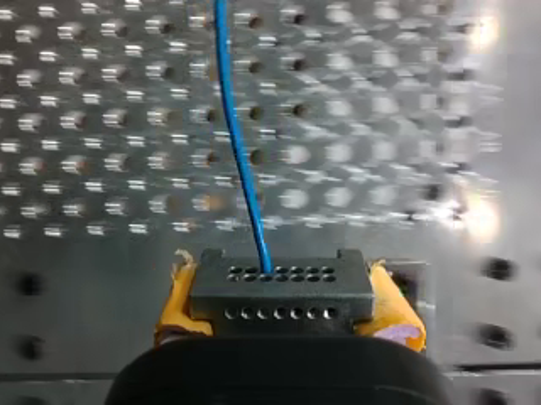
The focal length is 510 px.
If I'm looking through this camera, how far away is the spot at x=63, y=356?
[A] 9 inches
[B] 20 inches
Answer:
[A] 9 inches
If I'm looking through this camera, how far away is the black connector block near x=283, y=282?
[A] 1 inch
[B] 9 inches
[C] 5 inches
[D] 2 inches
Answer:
[C] 5 inches
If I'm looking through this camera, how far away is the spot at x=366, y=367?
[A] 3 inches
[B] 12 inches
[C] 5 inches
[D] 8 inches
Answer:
[A] 3 inches
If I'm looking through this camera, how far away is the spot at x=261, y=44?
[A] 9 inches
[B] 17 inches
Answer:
[A] 9 inches
